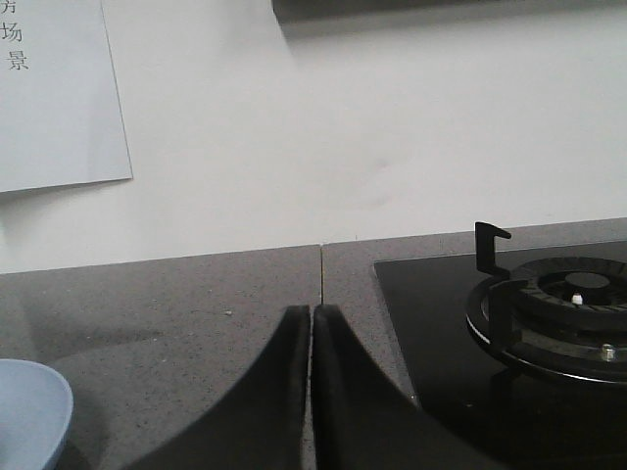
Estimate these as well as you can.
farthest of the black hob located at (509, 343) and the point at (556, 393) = black hob located at (509, 343)
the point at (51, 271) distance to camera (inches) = 25
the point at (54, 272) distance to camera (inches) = 25
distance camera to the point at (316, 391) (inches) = 4
